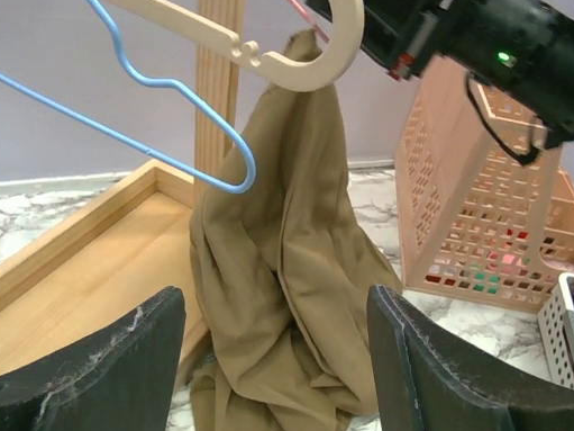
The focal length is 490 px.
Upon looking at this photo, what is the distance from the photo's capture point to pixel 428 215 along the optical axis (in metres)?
0.629

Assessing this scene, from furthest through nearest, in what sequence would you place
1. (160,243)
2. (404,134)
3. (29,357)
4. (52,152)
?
(404,134), (52,152), (160,243), (29,357)

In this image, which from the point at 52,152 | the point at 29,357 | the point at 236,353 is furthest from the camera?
the point at 52,152

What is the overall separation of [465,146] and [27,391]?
532 mm

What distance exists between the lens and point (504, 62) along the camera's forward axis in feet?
0.980

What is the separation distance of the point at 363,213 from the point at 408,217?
78 millimetres

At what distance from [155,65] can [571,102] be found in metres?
0.532

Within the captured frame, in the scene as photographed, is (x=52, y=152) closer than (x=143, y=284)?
No

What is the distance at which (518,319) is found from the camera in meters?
0.656

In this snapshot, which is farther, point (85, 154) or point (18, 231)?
point (85, 154)

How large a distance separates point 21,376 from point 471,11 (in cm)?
30.1

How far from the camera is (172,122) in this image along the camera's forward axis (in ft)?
2.409

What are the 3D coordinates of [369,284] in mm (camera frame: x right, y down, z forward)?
(99, 82, 577)

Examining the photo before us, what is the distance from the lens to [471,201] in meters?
0.564

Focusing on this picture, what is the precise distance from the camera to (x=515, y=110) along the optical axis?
0.554 m

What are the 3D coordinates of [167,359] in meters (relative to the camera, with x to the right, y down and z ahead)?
(-0.031, 0.037, 0.125)

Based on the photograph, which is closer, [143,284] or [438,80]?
[143,284]

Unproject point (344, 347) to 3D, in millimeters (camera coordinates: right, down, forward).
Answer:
(59, 136, 495)

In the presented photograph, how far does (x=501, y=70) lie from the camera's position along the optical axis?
11.93 inches

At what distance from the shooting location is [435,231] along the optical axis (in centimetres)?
59.6

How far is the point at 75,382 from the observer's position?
0.077 m

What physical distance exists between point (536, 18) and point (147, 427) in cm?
30.2

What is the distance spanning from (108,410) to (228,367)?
0.405 m
